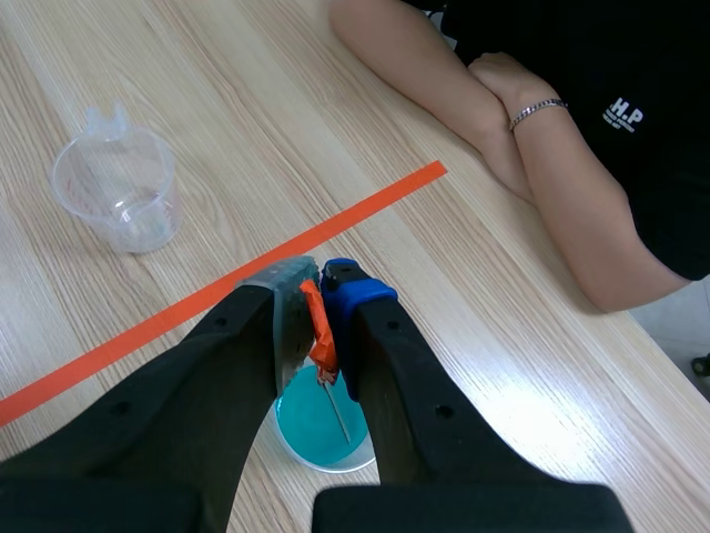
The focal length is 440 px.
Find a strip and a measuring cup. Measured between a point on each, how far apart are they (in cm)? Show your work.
Strip: at (28, 399), depth: about 35.9 cm
Measuring cup: at (112, 180), depth: about 41.9 cm
Gap in the image plane: about 19.8 cm
Depth gap = 41.9 - 35.9 = 6.0 cm
Total distance = sqrt(gap in the image plane^2 + depth gap^2) = sqrt(19.8^2 + 6.0^2) = 20.7 cm
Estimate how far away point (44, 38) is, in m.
0.50
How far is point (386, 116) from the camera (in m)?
0.53
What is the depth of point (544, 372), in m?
0.44
